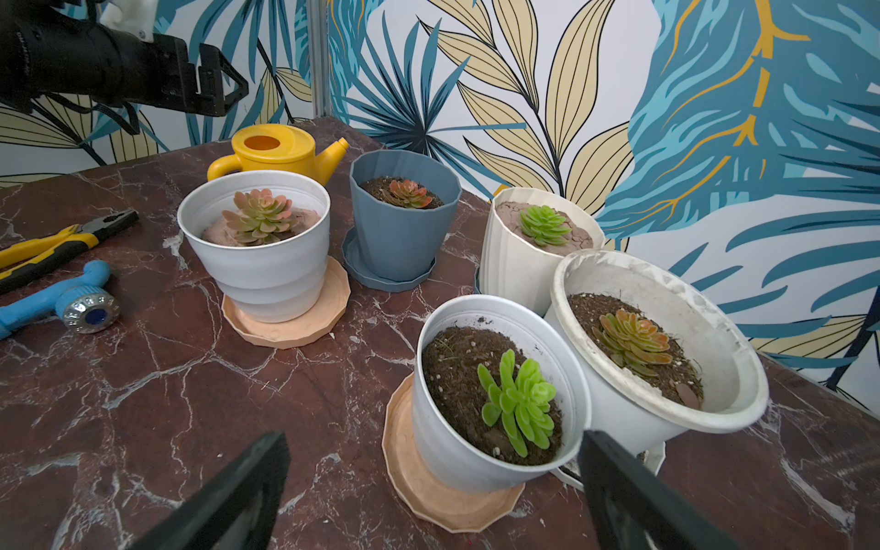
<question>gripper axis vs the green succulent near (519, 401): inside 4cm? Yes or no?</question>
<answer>No</answer>
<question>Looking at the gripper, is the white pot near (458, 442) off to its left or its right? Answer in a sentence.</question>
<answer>Relative to the gripper, the white pot near (458, 442) is on the right.</answer>
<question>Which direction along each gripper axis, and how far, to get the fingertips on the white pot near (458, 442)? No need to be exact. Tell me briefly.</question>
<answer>Move the gripper 1cm to the right, 8cm down and 6cm forward.</answer>
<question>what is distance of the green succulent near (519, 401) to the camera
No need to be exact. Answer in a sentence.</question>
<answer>Along the camera's viewing axis, the green succulent near (519, 401) is 21cm out.</answer>
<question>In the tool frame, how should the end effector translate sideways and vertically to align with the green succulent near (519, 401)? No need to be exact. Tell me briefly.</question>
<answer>Shift 6cm to the right and 8cm down.</answer>
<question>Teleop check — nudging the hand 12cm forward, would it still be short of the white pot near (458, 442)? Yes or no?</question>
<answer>No</answer>
